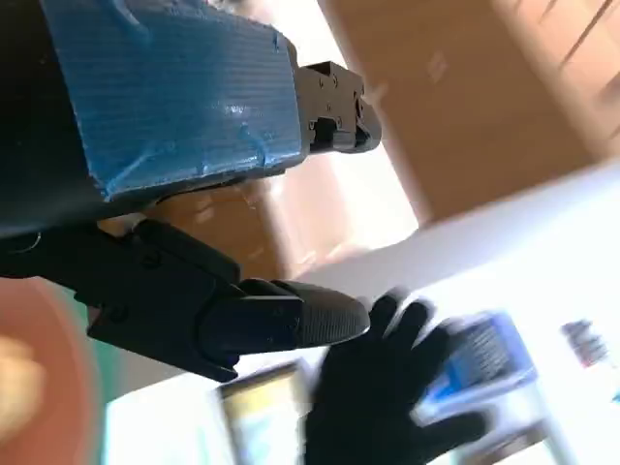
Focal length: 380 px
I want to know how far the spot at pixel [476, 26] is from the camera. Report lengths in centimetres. 186.5 cm
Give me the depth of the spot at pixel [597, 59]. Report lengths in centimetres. 206.8 cm
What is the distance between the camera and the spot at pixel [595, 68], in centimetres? 206.9 cm
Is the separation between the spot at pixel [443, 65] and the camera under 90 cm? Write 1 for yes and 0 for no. 0
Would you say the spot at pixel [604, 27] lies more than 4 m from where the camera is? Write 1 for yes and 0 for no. 0
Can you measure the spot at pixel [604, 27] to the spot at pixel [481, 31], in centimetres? 79.4 cm
